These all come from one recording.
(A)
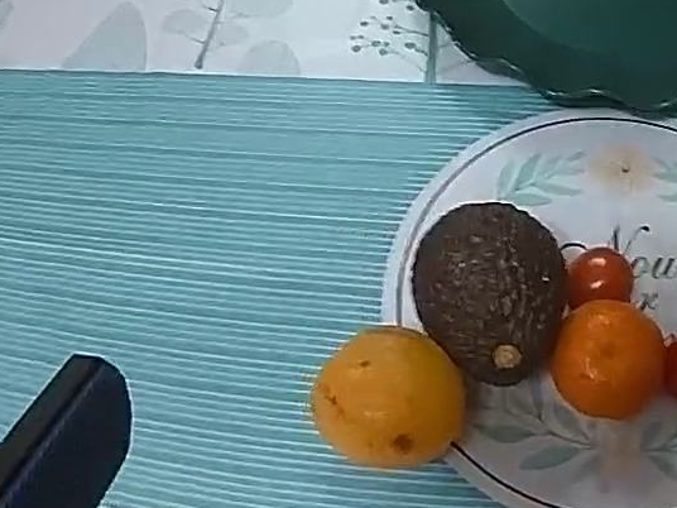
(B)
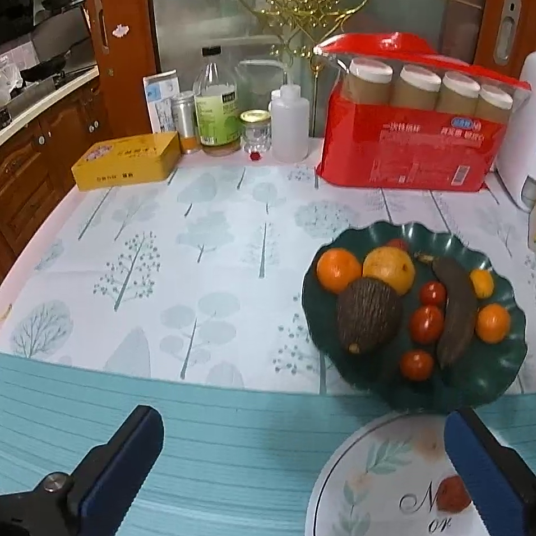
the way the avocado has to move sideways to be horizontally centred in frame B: left.
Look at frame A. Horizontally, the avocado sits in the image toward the right.
